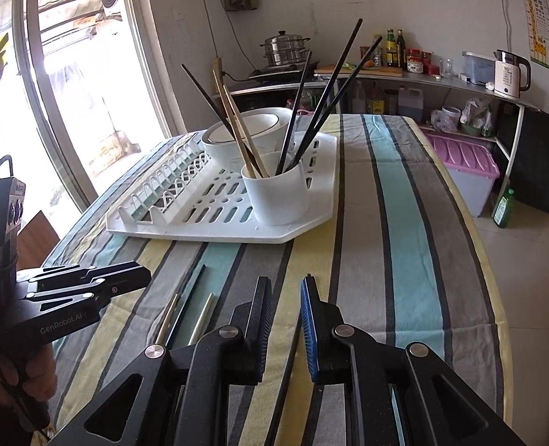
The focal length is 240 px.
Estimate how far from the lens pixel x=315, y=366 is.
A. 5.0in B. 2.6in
B
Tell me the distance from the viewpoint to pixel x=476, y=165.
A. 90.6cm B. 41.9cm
A
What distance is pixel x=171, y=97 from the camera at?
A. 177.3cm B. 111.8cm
B
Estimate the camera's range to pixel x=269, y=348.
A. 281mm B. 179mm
B
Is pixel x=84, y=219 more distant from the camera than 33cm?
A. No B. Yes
B
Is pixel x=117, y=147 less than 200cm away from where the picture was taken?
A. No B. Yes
A
